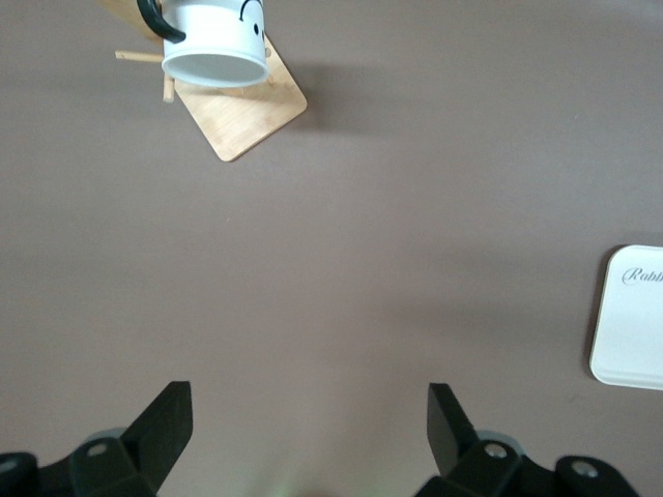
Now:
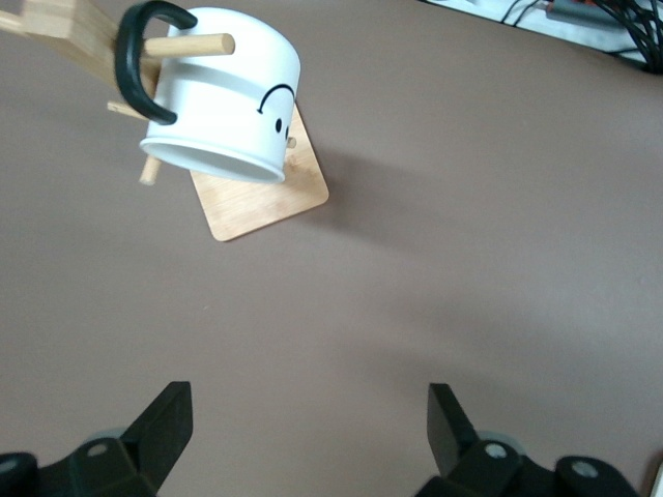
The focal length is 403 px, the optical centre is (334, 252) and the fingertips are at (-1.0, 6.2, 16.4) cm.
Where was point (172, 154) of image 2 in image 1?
[183, 73]
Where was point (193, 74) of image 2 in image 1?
out of view
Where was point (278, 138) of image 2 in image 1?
[257, 38]
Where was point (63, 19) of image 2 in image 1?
out of view
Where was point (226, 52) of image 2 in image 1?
out of view
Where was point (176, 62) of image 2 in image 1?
out of view
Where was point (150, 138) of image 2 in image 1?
[168, 56]
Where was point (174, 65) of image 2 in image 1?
out of view
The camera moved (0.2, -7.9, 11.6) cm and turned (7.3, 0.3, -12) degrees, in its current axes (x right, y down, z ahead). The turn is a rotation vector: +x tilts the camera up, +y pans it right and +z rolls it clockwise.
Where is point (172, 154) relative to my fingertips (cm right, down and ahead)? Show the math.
Same point in image 1: (183, 73)
Lens distortion: small
With the camera's turn undone = (183, 73) rotated by (-7.3, -0.3, 12) degrees = (222, 105)
Disparity in x = 222 - 172 = 50 px
Pixels from centre = 222 - 334 = -112 px
Depth = (focal length · move right - pixels from centre · move ahead) / disparity = (403 · 0.2 - (-112) · 11.6) / 50 = (80.6 - (-1299.2)) / 50 = 1379.8 / 50 = 27.6 cm
Right of the camera = (x - centre x) · depth / focal length = (172 - 334) · 27.6 / 403 = -11.1 cm
Down from the camera = (y - centre y) · depth / focal length = (154 - 252) · 27.6 / 403 = -6.7 cm
Offset = (right, down, depth) - fingertips = (-11.1, -6.7, 27.6) - (-1.0, 6.2, 16.4) = (-10.1, -12.9, 11.2) cm
Would closing now pinch that exact spot? no
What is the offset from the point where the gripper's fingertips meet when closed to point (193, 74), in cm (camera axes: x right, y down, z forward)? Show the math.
Same point in image 1: out of view, so can't triangulate
Estimated depth ≈ 22.9 cm
Right of the camera ≈ -8.1 cm
Down from the camera ≈ -10.3 cm
Offset = (right, down, depth) - fingertips = (-8.1, -10.3, 22.9) - (-1.0, 6.2, 16.4) = (-7.1, -16.5, 6.5) cm
Would closing now pinch that exact spot? no
